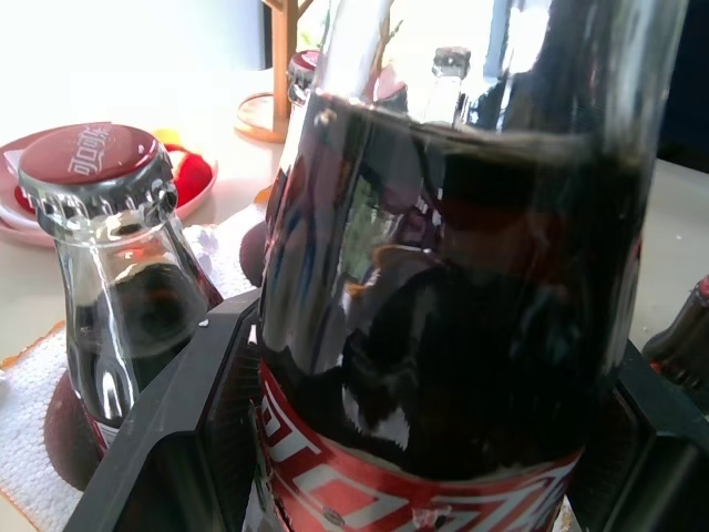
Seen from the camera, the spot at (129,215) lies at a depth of 0.100 m.
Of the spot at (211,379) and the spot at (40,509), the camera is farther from the spot at (40,509).
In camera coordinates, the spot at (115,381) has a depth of 0.113 m.
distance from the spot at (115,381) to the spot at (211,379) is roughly 0.066 m
